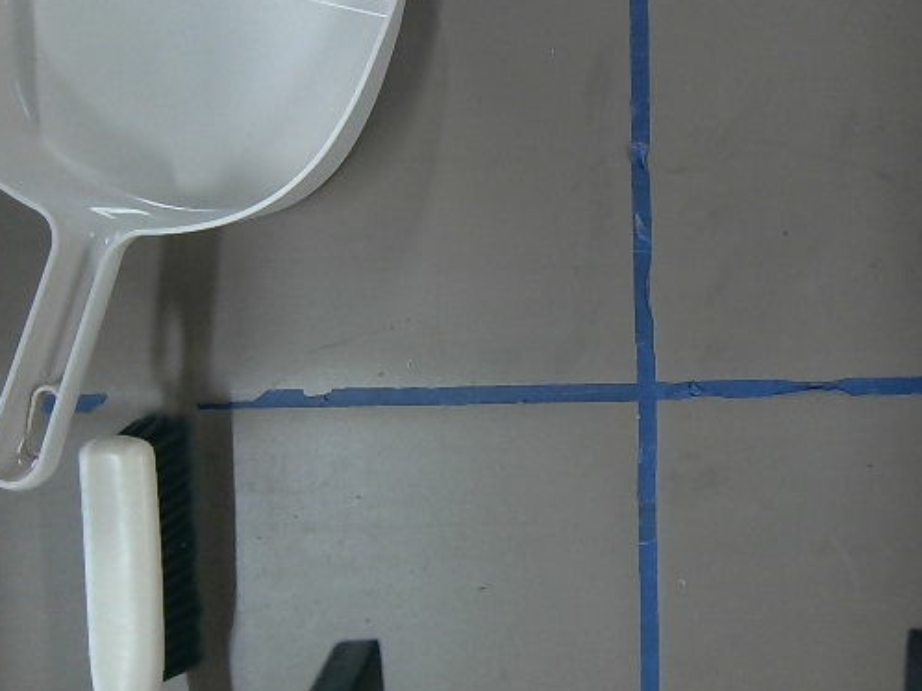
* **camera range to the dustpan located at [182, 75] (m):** 0.464
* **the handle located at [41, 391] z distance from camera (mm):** 402
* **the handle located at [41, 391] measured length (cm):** 12.4
